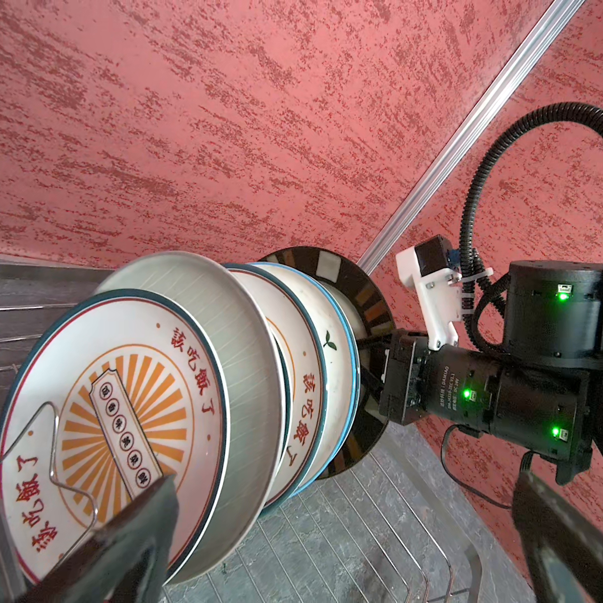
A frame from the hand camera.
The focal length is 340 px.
Query: Holding the gripper still, which way must the orange sunburst seen at (116, 412) be shifted, right or left as the camera sees it, to end up at the gripper?
[A] right
[B] left
Result: A
Query: If this photo were placed immediately to the left of another photo, would the orange sunburst seen at (116, 412) be closer to the join than to this photo's outer edge?
[A] yes
[B] no
Result: B
